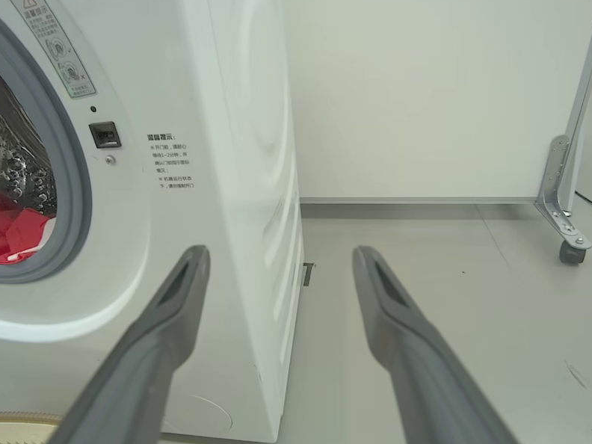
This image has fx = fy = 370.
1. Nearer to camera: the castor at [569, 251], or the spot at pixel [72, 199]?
It looks like the spot at pixel [72, 199] is nearer.
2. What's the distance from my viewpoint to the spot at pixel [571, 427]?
It's about 56.0 centimetres away.
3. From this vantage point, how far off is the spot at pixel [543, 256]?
Maybe 91.7 centimetres.
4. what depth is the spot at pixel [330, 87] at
Close to 90.0 centimetres.
